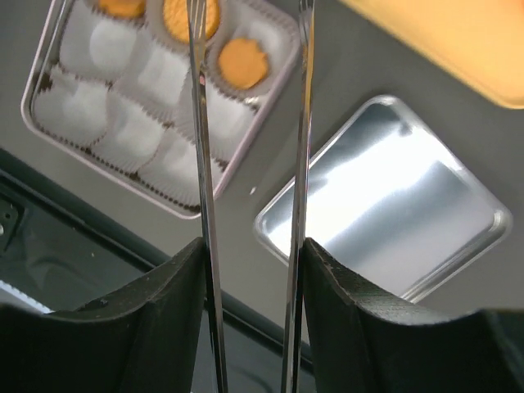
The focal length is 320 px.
Suppose the image is mirrored across its vertical midline. Is the yellow tray near (x=472, y=37) then left or right of centre?
Answer:
left
To put the yellow tray near (x=472, y=37) dead centre, is aiming the camera a bit more to the right the correct fix?
Answer:
yes
